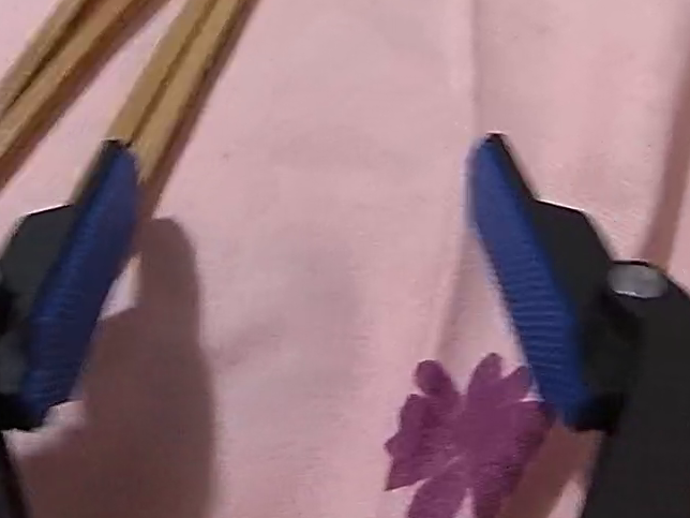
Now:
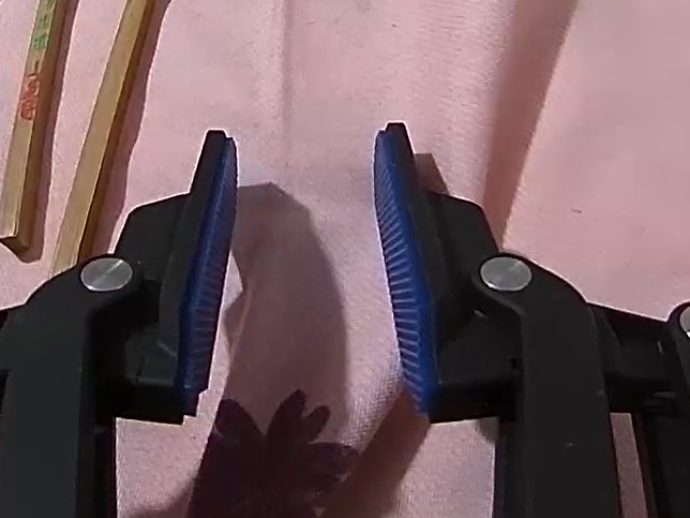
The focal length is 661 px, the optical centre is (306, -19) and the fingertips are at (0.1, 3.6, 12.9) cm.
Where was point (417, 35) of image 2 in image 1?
[592, 64]
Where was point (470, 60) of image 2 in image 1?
[642, 94]
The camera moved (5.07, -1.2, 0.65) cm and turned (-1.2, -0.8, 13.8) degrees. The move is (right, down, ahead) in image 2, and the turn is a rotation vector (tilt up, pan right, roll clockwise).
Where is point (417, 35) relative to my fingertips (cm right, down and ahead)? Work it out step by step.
Match in image 1: (592, 64)
Lens distortion: too large to triangulate
Depth ≈ 14.5 cm
Right of the camera = (x − centre x) × depth / focal length = (417 − 306) × 14.5 / 661 = 2.4 cm
Down from the camera = (y − centre y) × depth / focal length = (35 − (-19)) × 14.5 / 661 = 1.2 cm
From the fingertips = (right, down, depth) − fingertips = (2.4, 1.2, 14.5) − (0.1, 3.6, 12.9) = (2.3, -2.4, 1.6) cm
Between the fingers? no
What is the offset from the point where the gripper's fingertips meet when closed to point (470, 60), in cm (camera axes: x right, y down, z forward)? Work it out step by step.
Match in image 1: (642, 94)
Lens distortion: too large to triangulate
Depth ≈ 13.6 cm
Right of the camera = (x − centre x) × depth / focal length = (470 − 306) × 13.6 / 661 = 3.4 cm
Down from the camera = (y − centre y) × depth / focal length = (60 − (-19)) × 13.6 / 661 = 1.6 cm
From the fingertips = (right, down, depth) − fingertips = (3.4, 1.6, 13.6) − (0.1, 3.6, 12.9) = (3.3, -2.0, 0.7) cm
Between the fingers? maybe
